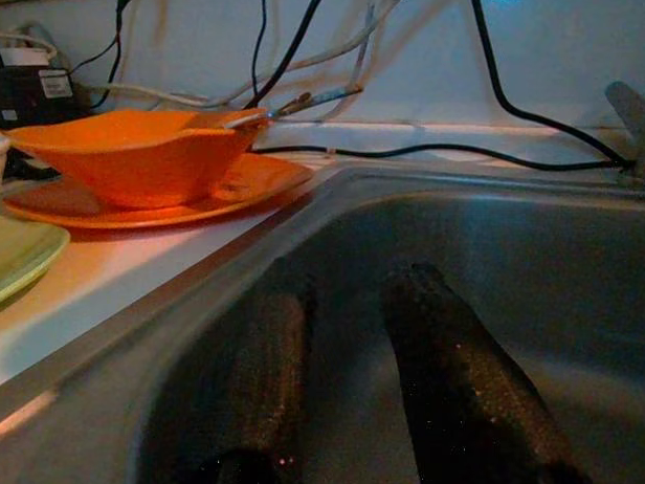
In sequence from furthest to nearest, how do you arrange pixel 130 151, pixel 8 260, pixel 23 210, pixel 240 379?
pixel 23 210 → pixel 130 151 → pixel 8 260 → pixel 240 379

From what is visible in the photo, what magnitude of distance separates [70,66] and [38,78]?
0.08 m

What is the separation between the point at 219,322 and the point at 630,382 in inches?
13.63

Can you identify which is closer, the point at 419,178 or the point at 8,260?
the point at 8,260

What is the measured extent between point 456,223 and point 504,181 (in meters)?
0.06

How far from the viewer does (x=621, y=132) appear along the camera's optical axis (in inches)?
14.84

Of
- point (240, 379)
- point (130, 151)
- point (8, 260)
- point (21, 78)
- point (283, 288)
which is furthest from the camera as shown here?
point (21, 78)

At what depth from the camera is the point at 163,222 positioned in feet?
0.88

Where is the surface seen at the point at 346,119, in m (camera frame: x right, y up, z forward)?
(0.027, 0.141, 0.482)

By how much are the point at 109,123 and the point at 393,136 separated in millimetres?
287

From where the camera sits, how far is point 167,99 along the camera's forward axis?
55.2cm

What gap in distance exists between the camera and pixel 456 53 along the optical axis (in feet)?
1.35

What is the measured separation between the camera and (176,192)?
1.024ft

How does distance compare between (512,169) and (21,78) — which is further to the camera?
(21,78)

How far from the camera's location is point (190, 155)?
28.0cm

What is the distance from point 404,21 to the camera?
41.6cm

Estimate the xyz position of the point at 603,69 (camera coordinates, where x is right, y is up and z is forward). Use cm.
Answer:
(25.1, 15.4, 36.8)

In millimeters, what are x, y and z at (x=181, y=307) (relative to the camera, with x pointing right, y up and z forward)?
(-65, -30, 193)

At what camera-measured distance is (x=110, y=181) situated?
0.28 meters

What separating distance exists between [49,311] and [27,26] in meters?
0.64

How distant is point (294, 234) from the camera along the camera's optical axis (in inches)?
11.08

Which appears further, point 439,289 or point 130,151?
point 130,151

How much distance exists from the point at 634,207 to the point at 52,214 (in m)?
0.43
